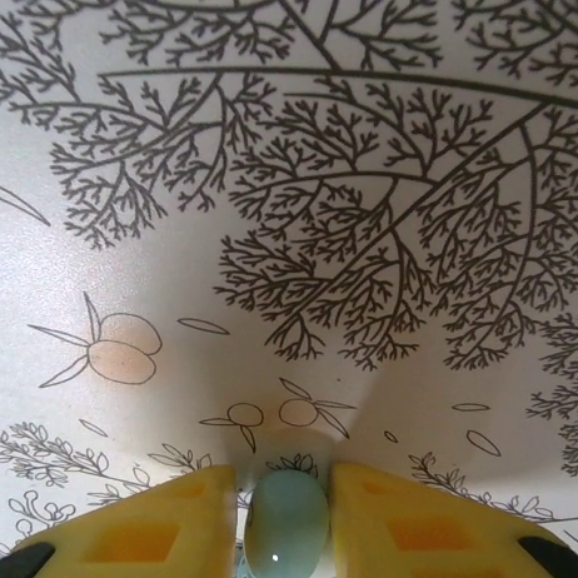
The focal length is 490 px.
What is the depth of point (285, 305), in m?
0.07
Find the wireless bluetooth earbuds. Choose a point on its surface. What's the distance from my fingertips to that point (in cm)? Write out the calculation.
Where the fingertips would meet: pixel (282, 486), depth ≈ 9.3 cm
Wireless bluetooth earbuds: pixel (288, 539), depth ≈ 8.7 cm
Ahead = object depth − fingertip depth = 8.7 − 9.3 = -0.6 cm
Right of the fingertips ≈ 0.1 cm
Down from the fingertips ≈ 0.8 cm
Total distance = √(ahead² + right² + down²) = √((-0.6)² + 0.1² + 0.8²) = 1.0 cm
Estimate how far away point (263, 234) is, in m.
0.07
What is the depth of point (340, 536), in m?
0.08
